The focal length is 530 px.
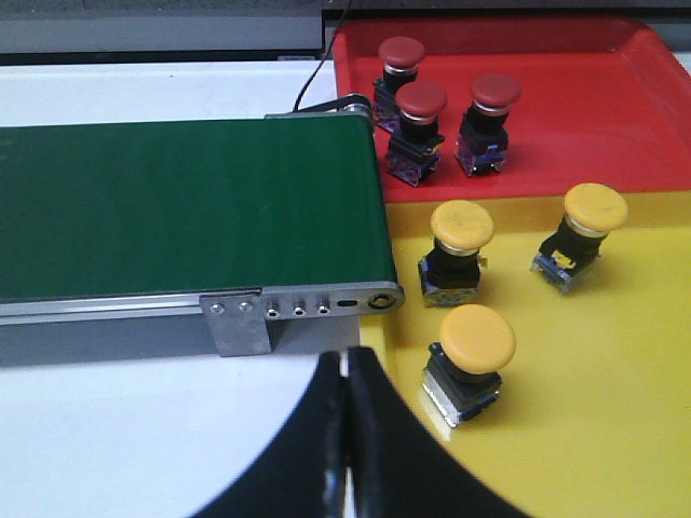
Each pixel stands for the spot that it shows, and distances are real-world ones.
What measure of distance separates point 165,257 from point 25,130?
6.43 inches

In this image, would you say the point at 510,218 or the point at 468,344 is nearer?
the point at 468,344

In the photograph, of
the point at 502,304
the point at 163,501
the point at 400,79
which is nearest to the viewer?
the point at 163,501

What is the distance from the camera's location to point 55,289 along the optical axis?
0.959 feet

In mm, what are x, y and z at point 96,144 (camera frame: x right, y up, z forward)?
(-173, 71, 366)

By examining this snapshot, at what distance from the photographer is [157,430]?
12.44 inches

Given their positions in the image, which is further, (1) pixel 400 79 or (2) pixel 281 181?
(1) pixel 400 79

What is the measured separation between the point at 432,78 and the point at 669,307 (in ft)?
1.011

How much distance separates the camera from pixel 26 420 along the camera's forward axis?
0.318 metres

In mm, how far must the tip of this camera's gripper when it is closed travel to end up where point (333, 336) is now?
243

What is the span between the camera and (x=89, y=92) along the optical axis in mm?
523

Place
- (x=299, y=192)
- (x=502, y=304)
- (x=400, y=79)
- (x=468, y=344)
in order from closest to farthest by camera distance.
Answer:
(x=468, y=344)
(x=299, y=192)
(x=502, y=304)
(x=400, y=79)

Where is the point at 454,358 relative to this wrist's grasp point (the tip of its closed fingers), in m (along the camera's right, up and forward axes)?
(0.051, -0.023, 0.145)

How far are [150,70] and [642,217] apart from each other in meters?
0.479

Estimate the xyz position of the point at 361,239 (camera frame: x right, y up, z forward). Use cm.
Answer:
(0.7, 0.5, 31.7)

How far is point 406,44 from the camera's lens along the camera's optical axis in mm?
437

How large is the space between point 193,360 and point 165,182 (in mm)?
117

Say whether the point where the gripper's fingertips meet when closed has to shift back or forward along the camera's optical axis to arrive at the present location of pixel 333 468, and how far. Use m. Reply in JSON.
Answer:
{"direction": "back", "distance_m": 0.046}

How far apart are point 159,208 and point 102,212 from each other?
34 millimetres

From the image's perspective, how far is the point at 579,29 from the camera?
55.2 cm

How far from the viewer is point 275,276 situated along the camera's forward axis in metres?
0.299

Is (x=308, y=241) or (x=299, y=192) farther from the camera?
(x=299, y=192)

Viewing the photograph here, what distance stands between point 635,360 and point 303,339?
0.215 m

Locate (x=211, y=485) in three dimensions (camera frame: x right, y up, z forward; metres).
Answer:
(-0.077, -0.132, 0.297)

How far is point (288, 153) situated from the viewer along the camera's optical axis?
36.5 cm

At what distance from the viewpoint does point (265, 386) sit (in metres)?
0.334

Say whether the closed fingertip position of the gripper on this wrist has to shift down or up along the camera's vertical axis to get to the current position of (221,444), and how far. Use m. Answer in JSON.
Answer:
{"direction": "down", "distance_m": 0.083}
